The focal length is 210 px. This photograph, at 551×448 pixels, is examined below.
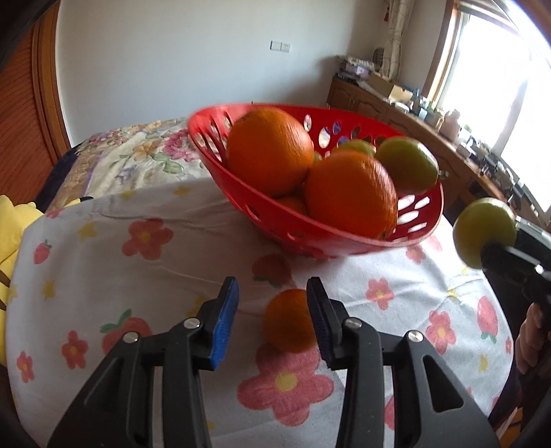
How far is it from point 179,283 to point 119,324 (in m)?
0.066

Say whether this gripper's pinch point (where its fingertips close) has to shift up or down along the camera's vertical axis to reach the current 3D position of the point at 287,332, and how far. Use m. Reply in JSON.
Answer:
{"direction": "down", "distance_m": 0.029}

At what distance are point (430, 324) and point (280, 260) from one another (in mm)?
181

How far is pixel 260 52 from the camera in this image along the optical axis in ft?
4.231

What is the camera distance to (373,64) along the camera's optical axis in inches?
51.24

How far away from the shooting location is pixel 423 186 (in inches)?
6.38

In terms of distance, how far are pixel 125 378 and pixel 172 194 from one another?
8.46 inches

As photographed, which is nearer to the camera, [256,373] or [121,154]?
[256,373]

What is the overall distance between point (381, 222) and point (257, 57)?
6.059ft

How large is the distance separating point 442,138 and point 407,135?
25.3 cm

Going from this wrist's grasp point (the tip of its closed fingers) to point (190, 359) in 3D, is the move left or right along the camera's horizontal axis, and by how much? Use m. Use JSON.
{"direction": "left", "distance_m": 0.027}

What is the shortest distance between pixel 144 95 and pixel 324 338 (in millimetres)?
1952

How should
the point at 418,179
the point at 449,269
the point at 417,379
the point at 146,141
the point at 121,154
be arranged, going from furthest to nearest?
the point at 146,141 → the point at 121,154 → the point at 449,269 → the point at 418,179 → the point at 417,379

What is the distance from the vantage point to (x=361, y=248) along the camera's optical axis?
10.9 cm

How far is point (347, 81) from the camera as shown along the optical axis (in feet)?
4.866

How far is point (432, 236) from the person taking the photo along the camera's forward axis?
0.257 meters

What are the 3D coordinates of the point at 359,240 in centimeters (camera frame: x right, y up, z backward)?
(4.2, -0.6, -9.8)

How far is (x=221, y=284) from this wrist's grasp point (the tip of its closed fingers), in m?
0.058

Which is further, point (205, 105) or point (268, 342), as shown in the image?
point (205, 105)

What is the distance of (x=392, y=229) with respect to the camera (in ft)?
0.479

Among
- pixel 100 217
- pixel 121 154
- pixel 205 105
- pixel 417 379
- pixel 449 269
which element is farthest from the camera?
pixel 205 105

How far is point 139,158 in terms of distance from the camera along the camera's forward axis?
0.683 meters

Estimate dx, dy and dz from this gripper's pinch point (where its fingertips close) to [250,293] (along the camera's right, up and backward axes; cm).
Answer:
(-1.9, -1.8, -3.7)

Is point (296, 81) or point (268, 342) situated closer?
point (268, 342)

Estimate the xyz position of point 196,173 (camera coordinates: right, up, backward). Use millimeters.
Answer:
(-266, 186, -671)

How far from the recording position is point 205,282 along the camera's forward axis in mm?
166

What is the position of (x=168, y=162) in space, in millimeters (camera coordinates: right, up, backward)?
(-394, 247, -695)
